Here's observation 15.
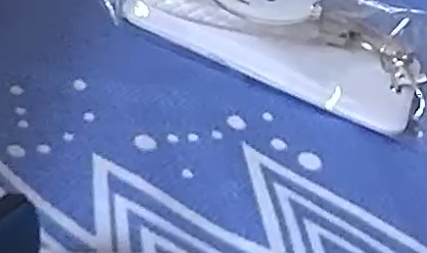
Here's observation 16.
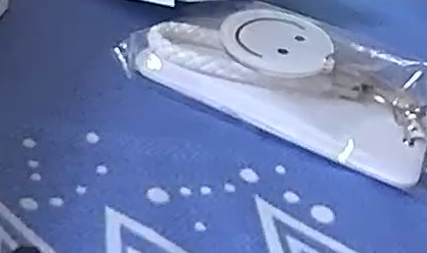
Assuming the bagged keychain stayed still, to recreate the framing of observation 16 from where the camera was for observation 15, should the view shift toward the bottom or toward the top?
Toward the top.
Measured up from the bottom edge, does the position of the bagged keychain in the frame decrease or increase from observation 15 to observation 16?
Decrease.
